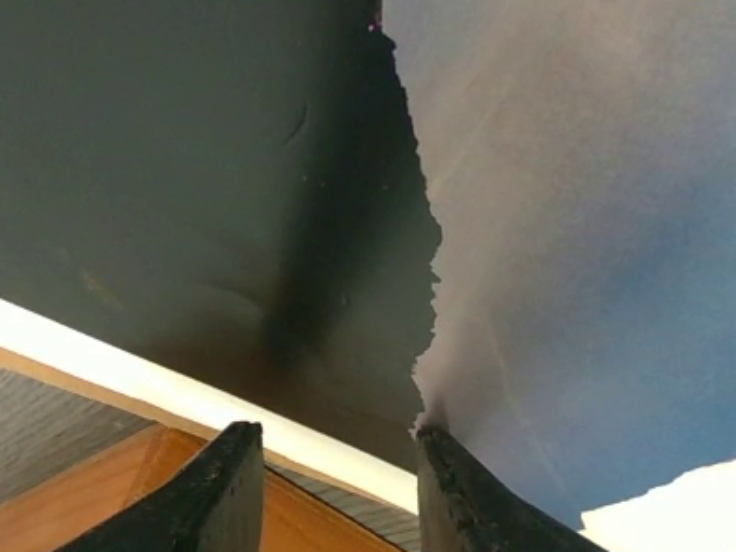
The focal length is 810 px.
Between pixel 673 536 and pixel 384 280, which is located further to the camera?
pixel 673 536

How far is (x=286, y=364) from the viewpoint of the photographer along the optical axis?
0.143 meters

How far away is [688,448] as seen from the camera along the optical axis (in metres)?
0.135

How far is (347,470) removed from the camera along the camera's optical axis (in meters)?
0.171

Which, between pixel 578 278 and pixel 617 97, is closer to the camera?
pixel 617 97

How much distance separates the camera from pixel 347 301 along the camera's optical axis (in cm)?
12.6

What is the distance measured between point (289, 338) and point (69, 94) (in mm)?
53

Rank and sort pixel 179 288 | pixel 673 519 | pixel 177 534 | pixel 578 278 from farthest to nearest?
pixel 673 519
pixel 179 288
pixel 578 278
pixel 177 534

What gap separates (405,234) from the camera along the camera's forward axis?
112 mm

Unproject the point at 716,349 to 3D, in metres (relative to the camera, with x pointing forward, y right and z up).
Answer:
(0.115, 0.050, -0.011)

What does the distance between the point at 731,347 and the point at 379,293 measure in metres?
0.051

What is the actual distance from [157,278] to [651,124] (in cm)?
8.0

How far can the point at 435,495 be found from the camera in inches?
4.69

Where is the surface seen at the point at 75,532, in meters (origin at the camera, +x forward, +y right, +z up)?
(0.178, -0.067, -0.058)

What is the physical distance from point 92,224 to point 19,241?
1.7 cm

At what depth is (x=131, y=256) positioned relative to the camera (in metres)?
0.130

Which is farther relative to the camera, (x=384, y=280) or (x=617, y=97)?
(x=384, y=280)

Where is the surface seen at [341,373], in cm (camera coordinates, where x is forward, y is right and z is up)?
(14.2, -0.5, -1.8)

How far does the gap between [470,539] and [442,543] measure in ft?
0.075

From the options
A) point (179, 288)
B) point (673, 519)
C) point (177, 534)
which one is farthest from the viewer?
point (673, 519)

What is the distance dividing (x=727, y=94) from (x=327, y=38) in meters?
0.043

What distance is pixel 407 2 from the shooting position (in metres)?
0.086

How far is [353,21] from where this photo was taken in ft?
0.294
